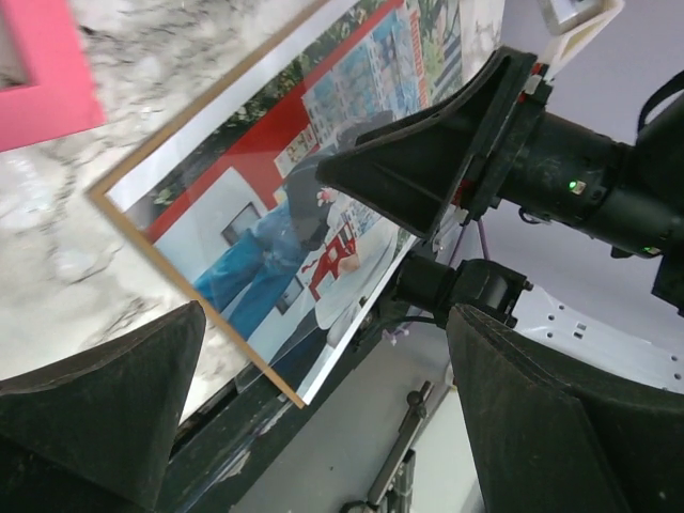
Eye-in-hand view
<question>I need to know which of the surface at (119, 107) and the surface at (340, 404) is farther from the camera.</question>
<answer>the surface at (340, 404)</answer>
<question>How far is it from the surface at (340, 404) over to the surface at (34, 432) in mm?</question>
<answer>approximately 485 mm</answer>
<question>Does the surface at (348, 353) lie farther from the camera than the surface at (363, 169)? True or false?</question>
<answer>true</answer>
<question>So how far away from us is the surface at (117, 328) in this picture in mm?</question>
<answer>approximately 239 mm</answer>
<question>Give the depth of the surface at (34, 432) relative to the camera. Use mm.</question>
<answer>approximately 67 mm</answer>
